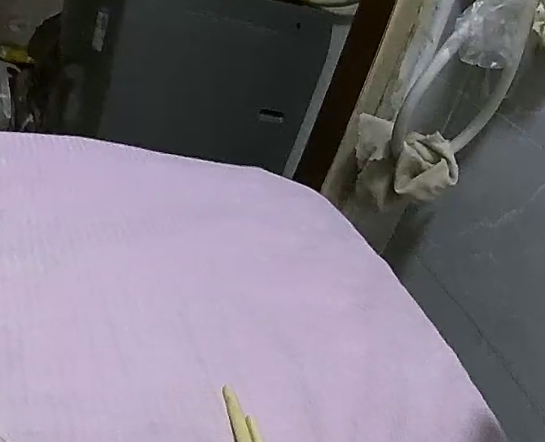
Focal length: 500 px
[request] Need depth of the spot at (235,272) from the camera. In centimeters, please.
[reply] Roughly 25.3 cm from the viewpoint.
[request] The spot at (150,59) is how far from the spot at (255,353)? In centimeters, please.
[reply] approx 87.0 cm
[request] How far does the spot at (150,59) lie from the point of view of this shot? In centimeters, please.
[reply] Looks like 95.5 cm.
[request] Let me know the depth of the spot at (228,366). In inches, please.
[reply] The spot at (228,366) sits about 7.5 in away.
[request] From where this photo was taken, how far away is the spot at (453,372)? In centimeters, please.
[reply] Its depth is about 27.3 cm.
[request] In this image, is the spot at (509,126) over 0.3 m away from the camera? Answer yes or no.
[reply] Yes.
